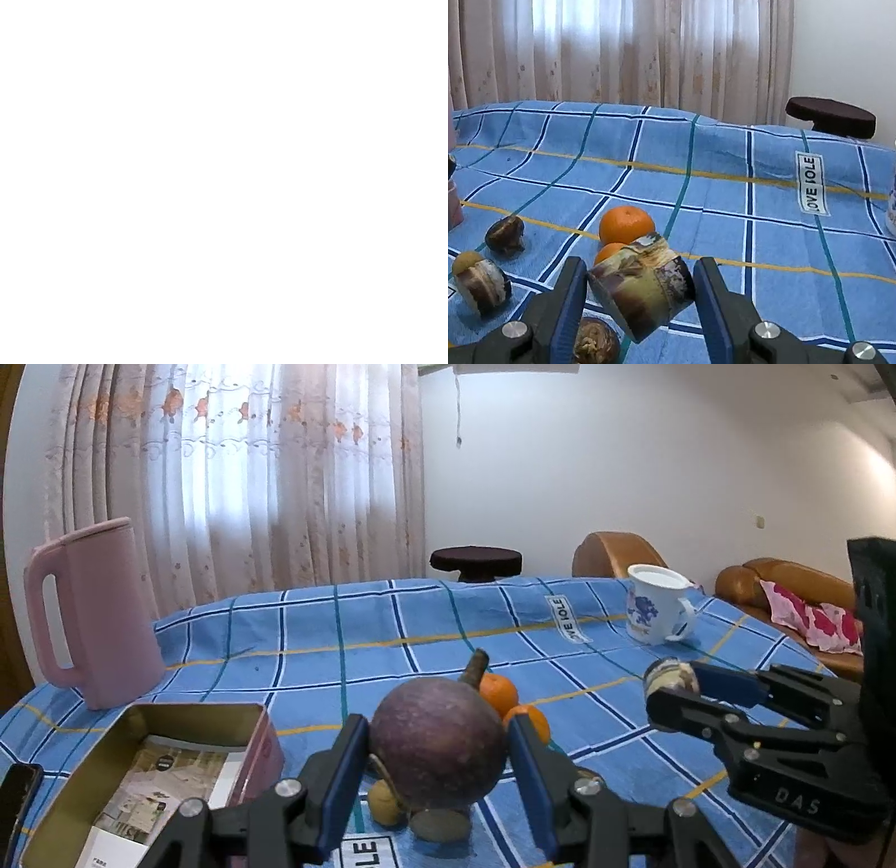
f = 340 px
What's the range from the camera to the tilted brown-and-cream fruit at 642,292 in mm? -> 105mm.
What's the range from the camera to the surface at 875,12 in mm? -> 1819mm.
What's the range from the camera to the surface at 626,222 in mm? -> 265mm.
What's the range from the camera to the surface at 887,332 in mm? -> 187mm.
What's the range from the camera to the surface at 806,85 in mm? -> 2350mm.
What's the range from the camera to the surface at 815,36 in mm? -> 2181mm.
